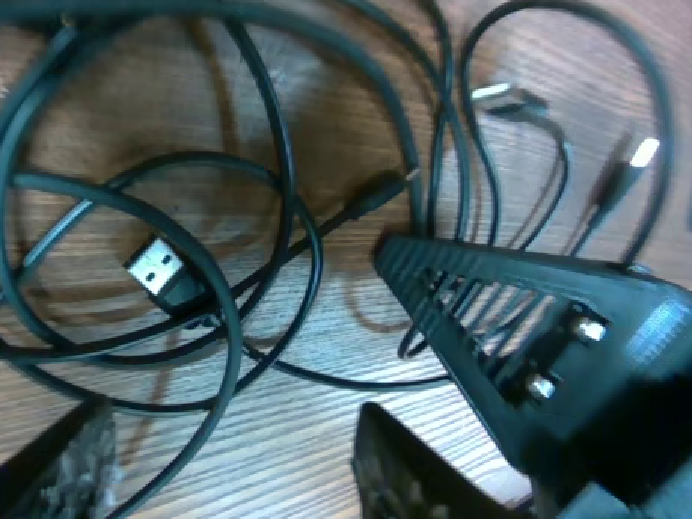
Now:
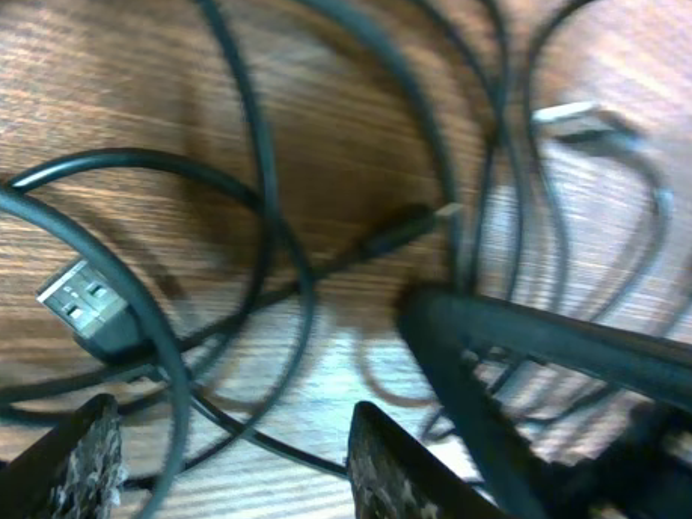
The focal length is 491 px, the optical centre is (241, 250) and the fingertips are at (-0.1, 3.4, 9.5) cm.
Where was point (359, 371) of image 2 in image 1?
[349, 307]
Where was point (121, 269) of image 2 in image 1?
[191, 242]
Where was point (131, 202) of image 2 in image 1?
[187, 190]
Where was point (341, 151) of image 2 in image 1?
[332, 137]
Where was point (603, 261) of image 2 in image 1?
[526, 202]
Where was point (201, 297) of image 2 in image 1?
[234, 259]
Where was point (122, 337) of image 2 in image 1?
[184, 294]
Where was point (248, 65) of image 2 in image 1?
[266, 80]
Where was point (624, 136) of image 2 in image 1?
[536, 107]
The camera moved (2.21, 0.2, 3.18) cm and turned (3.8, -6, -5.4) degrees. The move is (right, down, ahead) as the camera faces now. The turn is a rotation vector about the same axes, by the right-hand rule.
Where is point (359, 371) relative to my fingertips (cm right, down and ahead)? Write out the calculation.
In image 1: (349, 307)
Lens distortion: small
With the camera's turn undone = (349, 307) rotated by (-3.8, 6, 5.4) degrees = (398, 355)
Disparity in x = 398 - 359 = 39 px
Pixels from centre = 398 - 241 = 157 px
Depth = (focal length × move right - pixels from centre × move ahead) / disparity = (491 × 2.21 - 157 × 3.18) / 39 = (1085.11 - 499.26) / 39 = 585.85 / 39 = 15.0 cm
Right of the camera = (x - centre x) × depth / focal length = (359 - 241) × 15.0 / 491 = 3.6 cm
Down from the camera = (y - centre y) × depth / focal length = (371 - 250) × 15.0 / 491 = 3.7 cm
From the fingertips = (right, down, depth) - fingertips = (3.6, 3.7, 15.0) - (-0.1, 3.4, 9.5) = (3.7, 0.3, 5.5) cm
Between the fingers? no
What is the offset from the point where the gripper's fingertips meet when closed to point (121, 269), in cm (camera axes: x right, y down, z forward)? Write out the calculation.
In image 1: (191, 242)
Lens distortion: small
With the camera's turn undone = (191, 242) rotated by (-3.8, 6, 5.4) degrees = (242, 272)
Disparity in x = 242 - 121 = 121 px
Pixels from centre = 242 - 241 = 1 px
Depth = (focal length × move right - pixels from centre × move ahead) / disparity = (491 × 2.21 - 1 × 3.18) / 121 = (1085.11 - 3.18) / 121 = 1081.93 / 121 = 8.9 cm
Right of the camera = (x - centre x) × depth / focal length = (121 - 241) × 8.9 / 491 = -2.2 cm
Down from the camera = (y - centre y) × depth / focal length = (269 - 250) × 8.9 / 491 = 0.3 cm
From the fingertips = (right, down, depth) - fingertips = (-2.2, 0.3, 8.9) - (-0.1, 3.4, 9.5) = (-2.1, -3.1, -0.6) cm
Between the fingers? no
